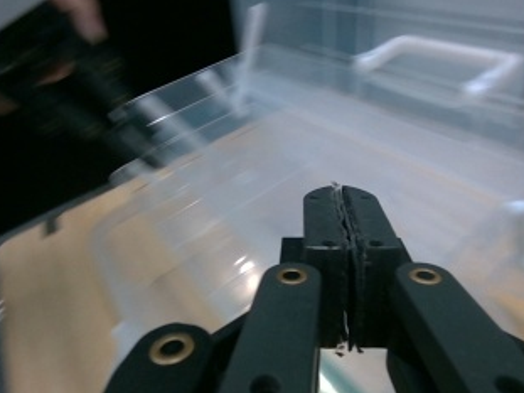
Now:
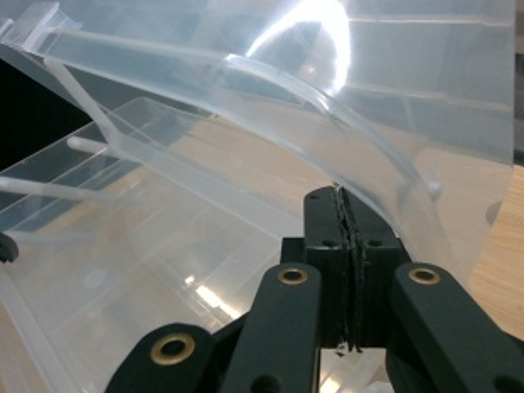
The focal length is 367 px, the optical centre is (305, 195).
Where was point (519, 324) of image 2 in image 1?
out of view
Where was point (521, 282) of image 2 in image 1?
out of view
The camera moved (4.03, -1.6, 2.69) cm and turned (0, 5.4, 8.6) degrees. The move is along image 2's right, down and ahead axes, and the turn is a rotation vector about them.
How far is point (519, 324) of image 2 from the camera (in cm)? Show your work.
In image 1: out of view, so can't triangulate
Depth by eye ≈ 29.2 cm
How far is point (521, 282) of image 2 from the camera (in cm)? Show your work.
In image 1: out of view, so can't triangulate
Depth by eye ≈ 31.9 cm
